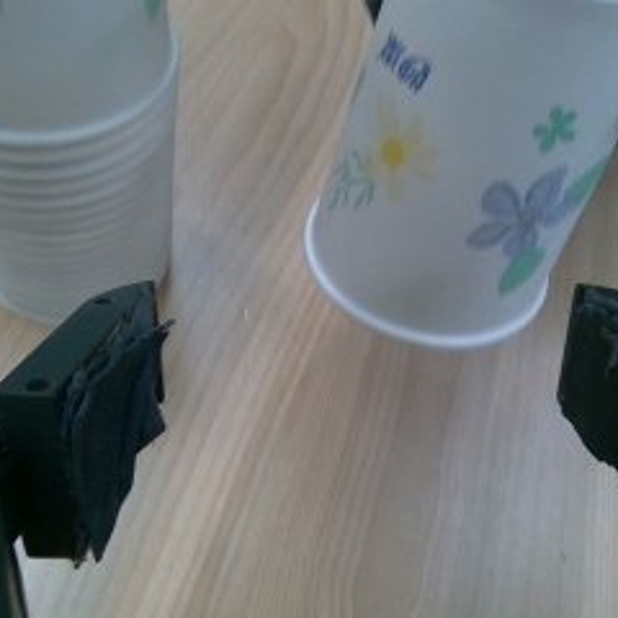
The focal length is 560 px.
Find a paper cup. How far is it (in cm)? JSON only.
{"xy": [500, 81], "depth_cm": 10.1}
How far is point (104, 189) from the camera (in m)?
0.15
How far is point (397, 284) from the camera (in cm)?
13.6
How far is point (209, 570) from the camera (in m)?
0.18
